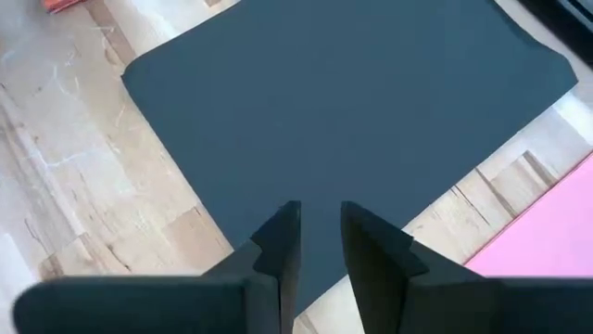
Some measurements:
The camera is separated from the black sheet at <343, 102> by 24.0 centimetres.
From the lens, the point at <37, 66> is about 24.3 centimetres away.
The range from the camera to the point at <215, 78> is 24.3 centimetres.
